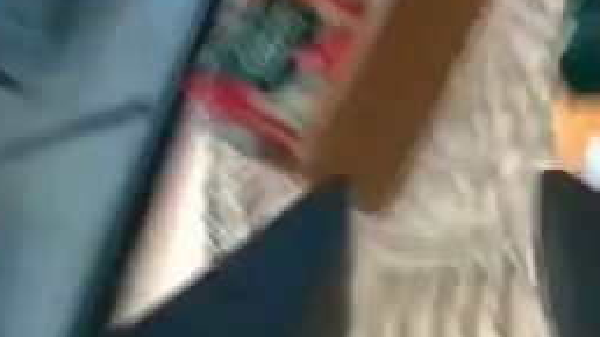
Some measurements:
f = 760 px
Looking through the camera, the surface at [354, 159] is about 0.31 meters away.
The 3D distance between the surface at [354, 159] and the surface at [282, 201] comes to 0.09 meters.
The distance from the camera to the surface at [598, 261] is 0.08 meters.
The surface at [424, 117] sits 0.33 meters from the camera.
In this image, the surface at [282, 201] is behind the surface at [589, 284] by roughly 0.31 meters.
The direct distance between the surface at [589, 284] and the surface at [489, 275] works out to 0.19 meters.
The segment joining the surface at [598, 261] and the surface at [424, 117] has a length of 0.25 meters.
